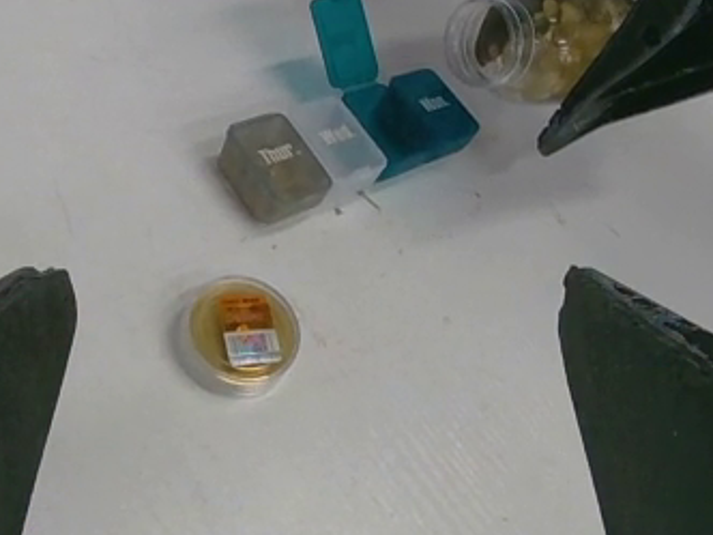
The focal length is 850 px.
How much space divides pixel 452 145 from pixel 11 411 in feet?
0.87

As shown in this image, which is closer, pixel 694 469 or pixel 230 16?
pixel 694 469

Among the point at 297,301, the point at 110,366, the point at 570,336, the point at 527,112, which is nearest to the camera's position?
the point at 570,336

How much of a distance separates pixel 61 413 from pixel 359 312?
114mm

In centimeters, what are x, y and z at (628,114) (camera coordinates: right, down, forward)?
(11.4, -6.4, 35.6)

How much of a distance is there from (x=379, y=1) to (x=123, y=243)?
8.26 inches

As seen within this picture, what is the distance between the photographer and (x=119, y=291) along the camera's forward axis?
28.2 cm

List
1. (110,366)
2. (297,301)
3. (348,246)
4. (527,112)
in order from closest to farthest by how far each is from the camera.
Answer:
(110,366), (297,301), (348,246), (527,112)

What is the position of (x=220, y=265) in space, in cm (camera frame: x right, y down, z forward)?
(-4.9, -0.1, 30.4)

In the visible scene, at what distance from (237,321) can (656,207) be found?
0.24 m

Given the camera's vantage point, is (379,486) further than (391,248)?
No

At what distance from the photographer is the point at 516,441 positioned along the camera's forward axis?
0.32 meters

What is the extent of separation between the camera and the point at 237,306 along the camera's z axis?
0.28 m

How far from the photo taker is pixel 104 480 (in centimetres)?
24.8

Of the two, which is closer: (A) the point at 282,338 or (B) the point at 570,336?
(B) the point at 570,336

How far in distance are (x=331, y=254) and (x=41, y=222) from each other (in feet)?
0.35

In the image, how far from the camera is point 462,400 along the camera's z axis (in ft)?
1.03

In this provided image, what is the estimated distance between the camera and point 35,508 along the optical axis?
236mm

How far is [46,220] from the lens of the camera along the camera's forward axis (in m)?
0.28

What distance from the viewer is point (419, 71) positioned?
0.37m

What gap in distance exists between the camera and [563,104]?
1.131 ft

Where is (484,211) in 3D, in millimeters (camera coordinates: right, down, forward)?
(56, -25, 374)

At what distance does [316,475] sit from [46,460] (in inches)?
3.30
